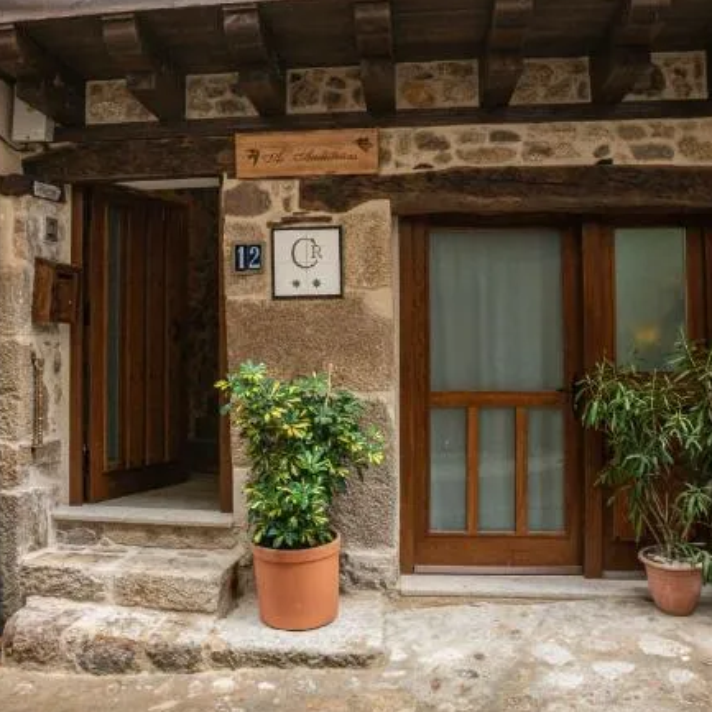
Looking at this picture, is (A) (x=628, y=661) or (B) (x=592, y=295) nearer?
(A) (x=628, y=661)

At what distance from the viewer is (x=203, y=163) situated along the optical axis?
11.5ft

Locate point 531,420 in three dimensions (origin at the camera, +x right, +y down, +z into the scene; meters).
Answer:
(1.00, 0.36, 3.64)

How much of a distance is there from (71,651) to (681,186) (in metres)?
3.70

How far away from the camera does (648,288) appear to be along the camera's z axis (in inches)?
139

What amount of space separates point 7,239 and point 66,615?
77.3 inches

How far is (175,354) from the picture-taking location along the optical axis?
479cm

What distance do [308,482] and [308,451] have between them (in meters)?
0.14

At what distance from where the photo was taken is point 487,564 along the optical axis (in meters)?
3.66

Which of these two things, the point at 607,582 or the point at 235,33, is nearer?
the point at 235,33

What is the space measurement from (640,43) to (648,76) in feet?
1.30

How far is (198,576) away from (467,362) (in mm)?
1809

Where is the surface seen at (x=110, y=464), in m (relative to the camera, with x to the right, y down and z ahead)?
(-1.53, 0.67, 4.12)

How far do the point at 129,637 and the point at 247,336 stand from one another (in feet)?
4.98

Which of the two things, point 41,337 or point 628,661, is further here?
point 41,337

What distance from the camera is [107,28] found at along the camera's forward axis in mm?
2952

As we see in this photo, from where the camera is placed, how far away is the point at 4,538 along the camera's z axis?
11.6 feet

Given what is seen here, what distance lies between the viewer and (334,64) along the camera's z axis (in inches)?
133

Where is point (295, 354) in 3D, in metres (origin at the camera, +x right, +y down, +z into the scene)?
(-0.32, -0.01, 3.43)

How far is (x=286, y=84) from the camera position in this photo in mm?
3435

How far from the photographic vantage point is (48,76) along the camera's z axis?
3.33 metres
